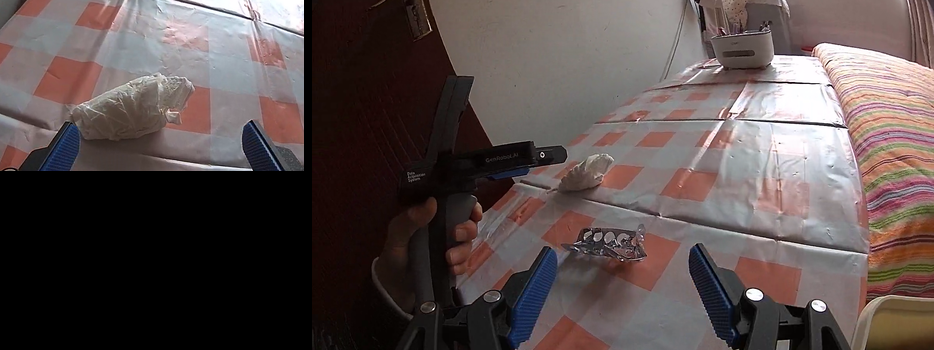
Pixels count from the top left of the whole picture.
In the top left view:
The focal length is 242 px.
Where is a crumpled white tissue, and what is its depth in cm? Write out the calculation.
Position in the image: (133, 108)
Endpoints: (125, 83), (143, 135)
Apparent size = sqrt((143 - 125)^2 + (135 - 83)^2) = 55 px
True size: about 4.5 cm
Distance = focal length * true size / apparent size = 242 * 4.5 / 55 = 19.8 cm
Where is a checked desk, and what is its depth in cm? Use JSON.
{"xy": [197, 26], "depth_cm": 32.5}
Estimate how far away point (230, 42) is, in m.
0.311
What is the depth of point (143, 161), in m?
0.181
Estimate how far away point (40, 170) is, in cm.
7.6
